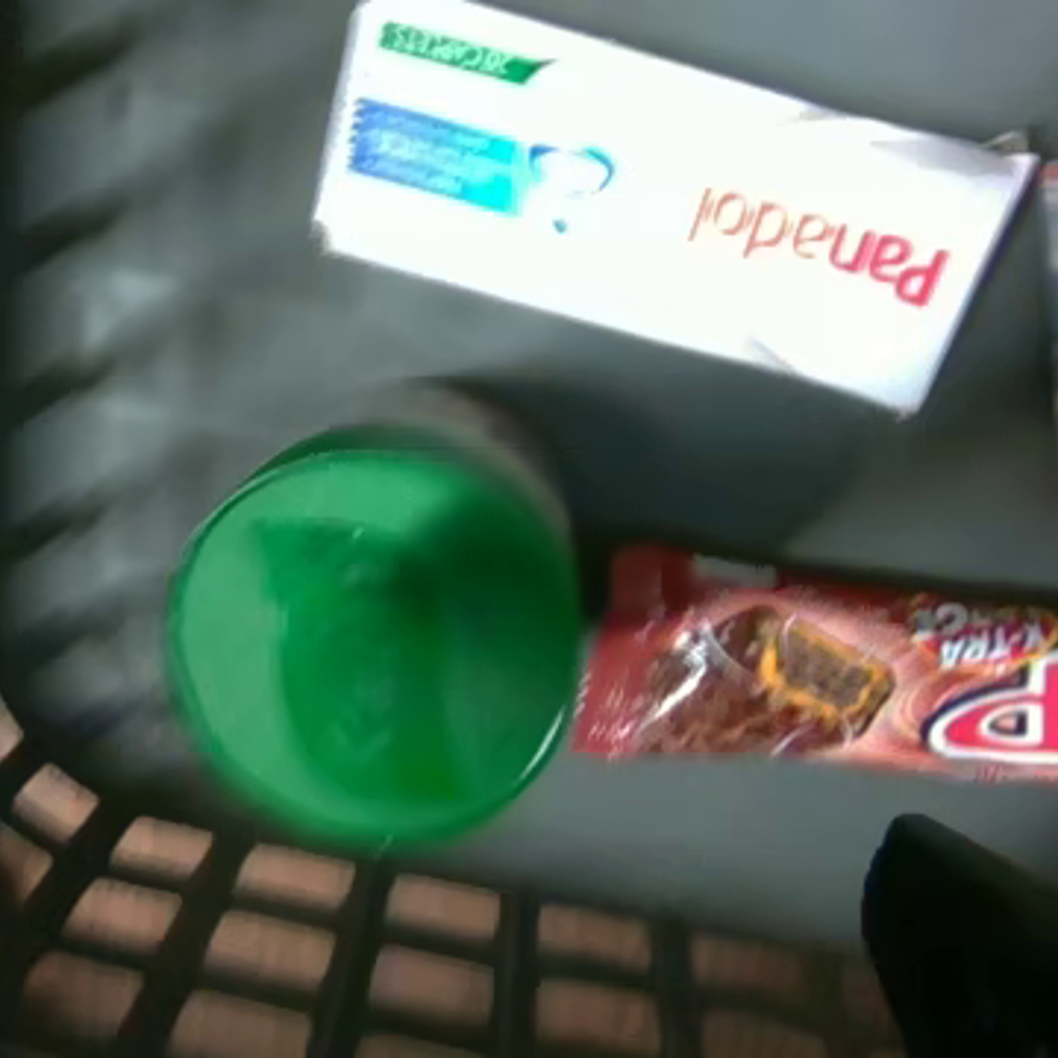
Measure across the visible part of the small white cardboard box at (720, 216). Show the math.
Real size ≈ 12.5 cm
Edge pixels: (337, 111), (975, 287)
Apparent size = sqrt((975 - 337)^2 + (287 - 111)^2) = 662 px
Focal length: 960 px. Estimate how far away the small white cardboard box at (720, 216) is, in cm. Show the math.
Depth = focal length * real size / apparent size = 960 * 12.5 / 662 = 18.1 cm
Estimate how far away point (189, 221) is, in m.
0.212
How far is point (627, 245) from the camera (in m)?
0.185
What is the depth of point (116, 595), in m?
0.239
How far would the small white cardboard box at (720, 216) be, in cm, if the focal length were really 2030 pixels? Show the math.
Depth = focal length * real size / apparent size = 2030 * 12.5 / 662 = 38.3 cm
